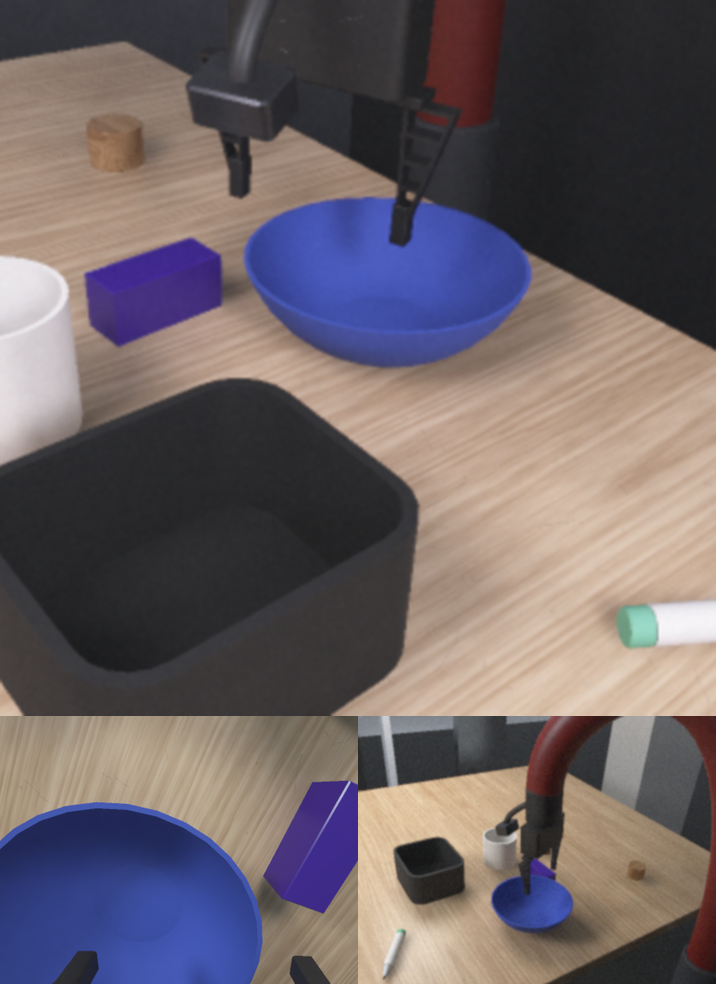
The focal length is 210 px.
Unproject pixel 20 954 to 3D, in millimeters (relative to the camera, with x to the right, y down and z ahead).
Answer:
(-111, 73, 157)

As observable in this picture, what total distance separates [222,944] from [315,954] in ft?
0.34

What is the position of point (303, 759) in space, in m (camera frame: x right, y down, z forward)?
(0.089, -0.065, 0.145)

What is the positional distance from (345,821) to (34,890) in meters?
0.21

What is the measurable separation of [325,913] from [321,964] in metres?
0.06

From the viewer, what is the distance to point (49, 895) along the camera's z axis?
0.539 ft

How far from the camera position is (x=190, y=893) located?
173 mm

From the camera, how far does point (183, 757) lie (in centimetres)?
14.9

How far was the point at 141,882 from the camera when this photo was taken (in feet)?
0.57

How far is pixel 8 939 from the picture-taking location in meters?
0.15

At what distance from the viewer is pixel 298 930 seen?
18.5cm

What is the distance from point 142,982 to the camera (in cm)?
18.3

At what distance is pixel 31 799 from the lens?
16.3 centimetres

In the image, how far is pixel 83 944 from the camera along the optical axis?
0.18 metres

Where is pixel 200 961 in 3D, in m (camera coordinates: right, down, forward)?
(0.018, 0.092, 0.173)

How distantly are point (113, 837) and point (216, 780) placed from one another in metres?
0.08
